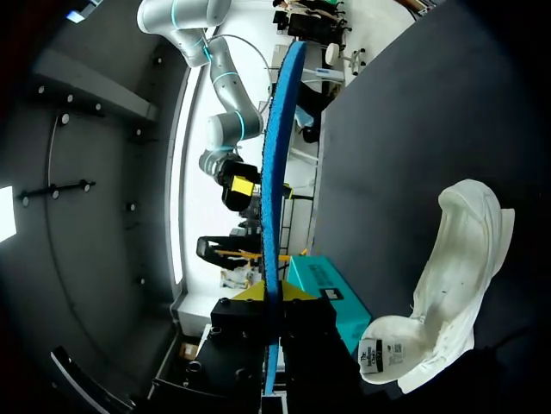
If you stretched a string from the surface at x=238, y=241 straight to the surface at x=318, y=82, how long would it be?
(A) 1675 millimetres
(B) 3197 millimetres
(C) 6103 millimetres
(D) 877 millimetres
B

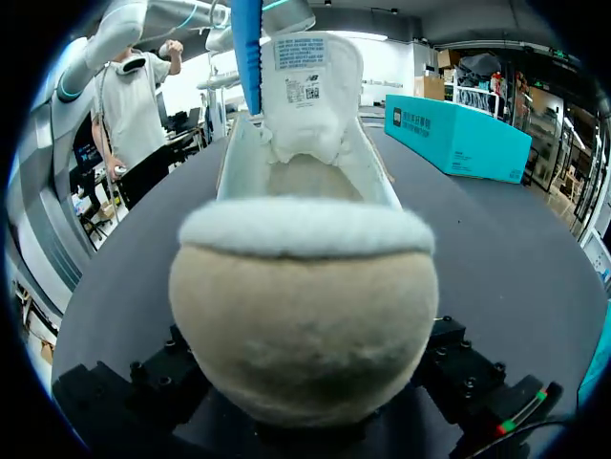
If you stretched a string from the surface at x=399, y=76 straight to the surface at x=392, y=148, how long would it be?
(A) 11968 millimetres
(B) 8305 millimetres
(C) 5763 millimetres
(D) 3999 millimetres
D

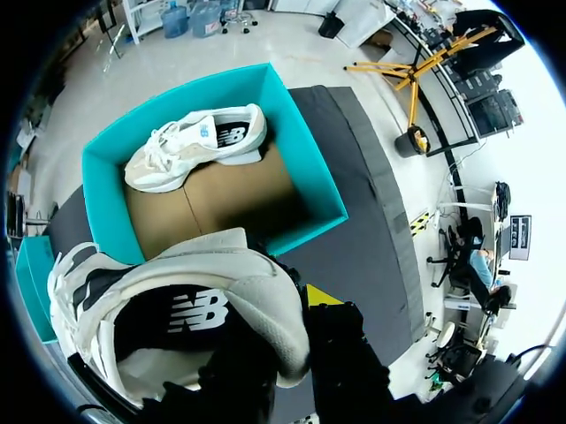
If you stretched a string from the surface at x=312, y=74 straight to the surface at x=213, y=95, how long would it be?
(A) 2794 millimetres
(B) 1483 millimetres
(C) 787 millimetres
B

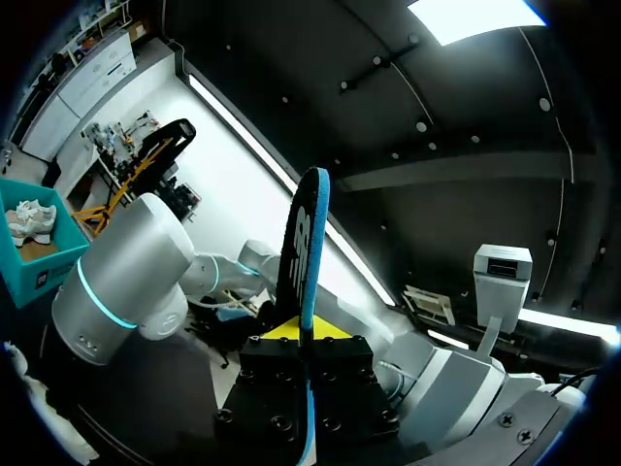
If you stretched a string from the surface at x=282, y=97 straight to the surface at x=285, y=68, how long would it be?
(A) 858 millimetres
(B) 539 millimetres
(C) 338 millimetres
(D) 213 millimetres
B

